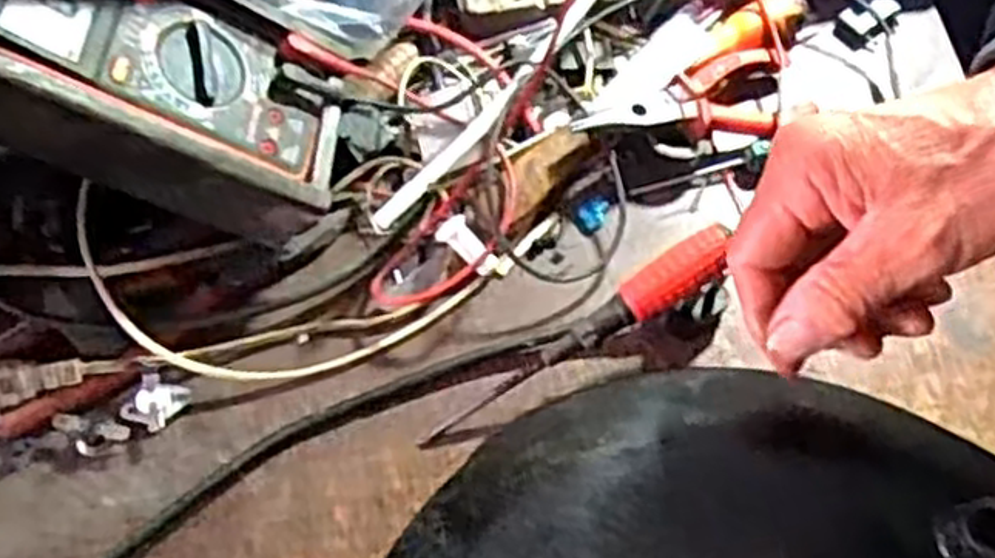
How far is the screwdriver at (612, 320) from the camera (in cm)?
47.5
